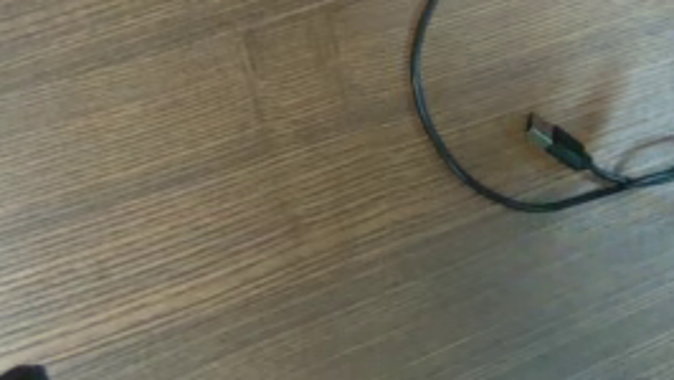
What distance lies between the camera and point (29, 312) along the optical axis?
0.302 meters

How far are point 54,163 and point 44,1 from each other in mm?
62

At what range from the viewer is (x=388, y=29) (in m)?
0.345

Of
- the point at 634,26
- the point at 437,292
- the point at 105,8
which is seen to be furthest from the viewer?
the point at 634,26

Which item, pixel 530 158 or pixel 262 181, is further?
pixel 530 158

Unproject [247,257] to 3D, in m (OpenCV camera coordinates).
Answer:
(-0.035, 0.026, 0.325)

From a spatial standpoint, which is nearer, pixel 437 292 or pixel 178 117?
pixel 178 117

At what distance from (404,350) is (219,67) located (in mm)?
137

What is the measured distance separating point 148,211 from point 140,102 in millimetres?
42

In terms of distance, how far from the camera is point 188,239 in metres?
0.319

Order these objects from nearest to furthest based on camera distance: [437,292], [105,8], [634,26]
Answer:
1. [105,8]
2. [437,292]
3. [634,26]

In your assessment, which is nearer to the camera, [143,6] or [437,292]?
[143,6]

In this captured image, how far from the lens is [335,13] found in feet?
1.112

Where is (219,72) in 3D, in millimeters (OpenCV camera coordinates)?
(-47, -47, 324)

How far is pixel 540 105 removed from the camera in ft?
1.197

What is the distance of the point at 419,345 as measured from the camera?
344 mm

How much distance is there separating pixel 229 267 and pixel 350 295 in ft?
0.166

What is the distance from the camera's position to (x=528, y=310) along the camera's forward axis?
1.178 feet

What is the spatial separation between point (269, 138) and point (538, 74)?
12.6cm

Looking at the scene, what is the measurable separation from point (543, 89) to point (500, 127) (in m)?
0.028

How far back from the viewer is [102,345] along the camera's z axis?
308mm

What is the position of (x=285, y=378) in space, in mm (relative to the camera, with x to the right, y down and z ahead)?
(-20, 73, 328)

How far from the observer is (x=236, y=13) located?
32.7 cm
